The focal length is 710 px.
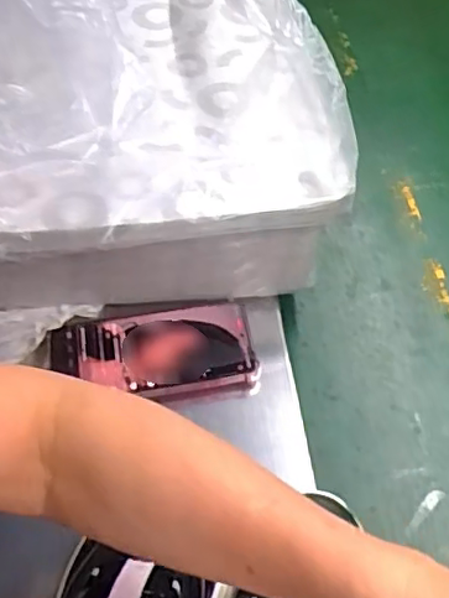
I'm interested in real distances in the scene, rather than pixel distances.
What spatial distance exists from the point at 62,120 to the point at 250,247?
0.18 meters

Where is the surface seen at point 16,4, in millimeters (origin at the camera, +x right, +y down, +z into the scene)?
(-180, -256, 610)

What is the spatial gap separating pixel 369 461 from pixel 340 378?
78mm

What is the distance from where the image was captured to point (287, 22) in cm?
62.5

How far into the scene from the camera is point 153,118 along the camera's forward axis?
602 mm

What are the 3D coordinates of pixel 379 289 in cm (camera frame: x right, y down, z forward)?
(14.8, -1.0, 66.8)

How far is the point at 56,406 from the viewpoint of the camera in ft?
1.12

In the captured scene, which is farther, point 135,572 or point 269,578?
point 135,572

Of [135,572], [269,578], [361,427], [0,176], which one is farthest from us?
[361,427]

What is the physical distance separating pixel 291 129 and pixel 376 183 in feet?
0.77

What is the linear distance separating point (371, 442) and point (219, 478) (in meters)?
0.28

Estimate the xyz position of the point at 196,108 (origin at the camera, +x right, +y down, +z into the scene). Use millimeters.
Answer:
(-25, -167, 613)

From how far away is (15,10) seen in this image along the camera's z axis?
0.61m

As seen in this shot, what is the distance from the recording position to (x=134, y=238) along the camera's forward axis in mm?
540

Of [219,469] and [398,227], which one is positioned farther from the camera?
[398,227]

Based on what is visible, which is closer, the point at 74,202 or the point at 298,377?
the point at 74,202

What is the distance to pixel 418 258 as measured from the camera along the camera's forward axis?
0.70 m

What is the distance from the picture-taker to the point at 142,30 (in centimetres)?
68.8

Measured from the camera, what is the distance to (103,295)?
601 millimetres

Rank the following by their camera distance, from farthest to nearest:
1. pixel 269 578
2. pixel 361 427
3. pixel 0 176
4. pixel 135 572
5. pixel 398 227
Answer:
pixel 398 227
pixel 361 427
pixel 0 176
pixel 135 572
pixel 269 578

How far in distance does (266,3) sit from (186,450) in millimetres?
446

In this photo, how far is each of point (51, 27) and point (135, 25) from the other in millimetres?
114

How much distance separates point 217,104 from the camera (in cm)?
61.1
